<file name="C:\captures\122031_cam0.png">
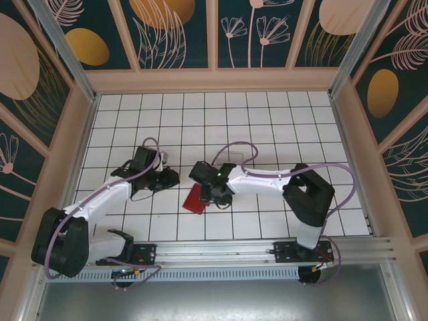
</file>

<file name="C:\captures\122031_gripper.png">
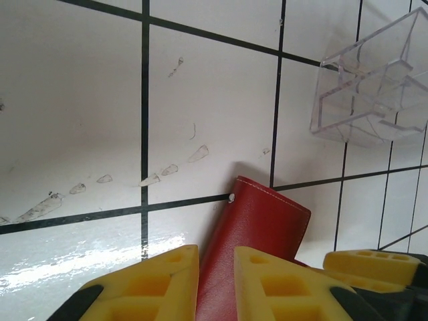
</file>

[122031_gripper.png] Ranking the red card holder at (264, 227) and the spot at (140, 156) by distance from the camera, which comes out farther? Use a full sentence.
Of the red card holder at (264, 227) and the spot at (140, 156), the camera is farther from the red card holder at (264, 227).
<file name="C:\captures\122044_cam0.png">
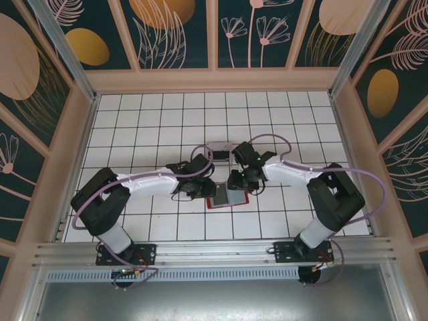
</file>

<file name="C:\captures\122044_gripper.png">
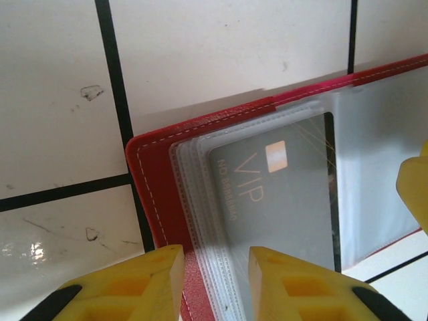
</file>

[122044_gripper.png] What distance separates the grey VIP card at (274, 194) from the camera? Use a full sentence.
In camera coordinates, the grey VIP card at (274, 194) has a depth of 11 centimetres.
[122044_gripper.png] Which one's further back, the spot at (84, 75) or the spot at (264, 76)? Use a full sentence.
Given the spot at (84, 75) and the spot at (264, 76), the farther one from the lens is the spot at (264, 76).
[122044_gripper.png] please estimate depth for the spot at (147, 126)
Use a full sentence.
From the look of it, the spot at (147, 126) is 9 centimetres from the camera.
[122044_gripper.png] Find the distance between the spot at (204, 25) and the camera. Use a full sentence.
The z-distance from the camera to the spot at (204, 25) is 9 centimetres.
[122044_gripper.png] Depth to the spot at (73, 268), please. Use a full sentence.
The spot at (73, 268) lies at roughly 9 centimetres from the camera.
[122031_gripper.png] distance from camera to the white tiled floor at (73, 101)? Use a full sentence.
The distance between the lens and the white tiled floor at (73, 101) is 12 centimetres.
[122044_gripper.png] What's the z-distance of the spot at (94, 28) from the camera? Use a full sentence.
From the look of it, the spot at (94, 28) is 8 centimetres from the camera.
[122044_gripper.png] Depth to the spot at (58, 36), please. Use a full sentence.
The depth of the spot at (58, 36) is 7 centimetres.
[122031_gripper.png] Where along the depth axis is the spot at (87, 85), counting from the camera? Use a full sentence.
The spot at (87, 85) sits 12 centimetres from the camera.
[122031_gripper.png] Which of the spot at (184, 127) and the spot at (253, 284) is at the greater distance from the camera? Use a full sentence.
Of the spot at (184, 127) and the spot at (253, 284), the one with the larger depth is the spot at (184, 127).
